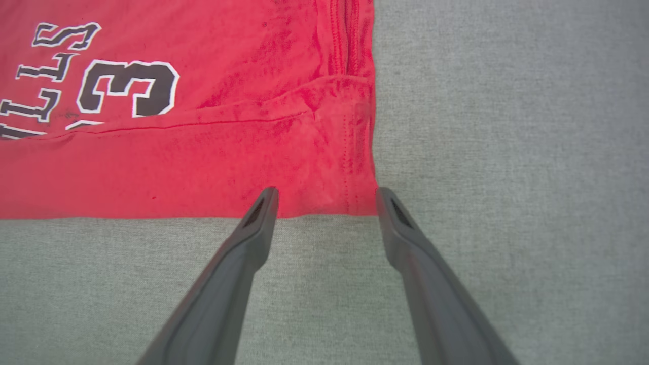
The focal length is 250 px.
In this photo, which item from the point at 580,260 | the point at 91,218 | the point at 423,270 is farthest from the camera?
the point at 91,218

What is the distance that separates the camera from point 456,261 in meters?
0.148

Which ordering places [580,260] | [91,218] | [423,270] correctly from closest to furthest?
[423,270]
[580,260]
[91,218]

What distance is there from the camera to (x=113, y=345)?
0.165 meters

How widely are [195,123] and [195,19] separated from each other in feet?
0.282

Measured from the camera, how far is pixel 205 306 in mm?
61

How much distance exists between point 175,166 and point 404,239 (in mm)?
152

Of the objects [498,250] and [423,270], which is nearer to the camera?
[423,270]

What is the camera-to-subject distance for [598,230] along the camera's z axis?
0.469 feet

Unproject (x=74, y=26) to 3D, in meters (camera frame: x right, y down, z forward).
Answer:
(-0.208, -0.129, 0.195)

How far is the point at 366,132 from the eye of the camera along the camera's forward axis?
0.488 feet

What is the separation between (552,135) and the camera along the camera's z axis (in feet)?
0.499

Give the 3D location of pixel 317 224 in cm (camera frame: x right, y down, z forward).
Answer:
(-0.3, 2.7, 15.6)

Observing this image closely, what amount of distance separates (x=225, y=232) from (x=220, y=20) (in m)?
0.152

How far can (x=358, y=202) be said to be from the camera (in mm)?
144

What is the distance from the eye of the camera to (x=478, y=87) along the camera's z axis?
16.0 cm

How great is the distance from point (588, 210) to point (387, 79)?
14.8cm

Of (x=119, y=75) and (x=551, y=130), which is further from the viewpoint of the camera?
(x=119, y=75)

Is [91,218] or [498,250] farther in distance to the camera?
[91,218]

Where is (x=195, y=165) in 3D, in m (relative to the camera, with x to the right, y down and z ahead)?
(-0.084, -0.010, 0.162)

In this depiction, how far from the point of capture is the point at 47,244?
6.75 inches

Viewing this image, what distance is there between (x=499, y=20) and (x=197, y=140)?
0.221 metres

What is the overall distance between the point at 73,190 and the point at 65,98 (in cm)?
7.5
